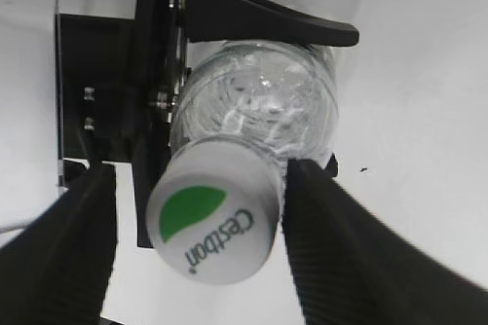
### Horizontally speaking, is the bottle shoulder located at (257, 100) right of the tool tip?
yep

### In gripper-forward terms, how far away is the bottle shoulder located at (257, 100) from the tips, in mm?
48mm

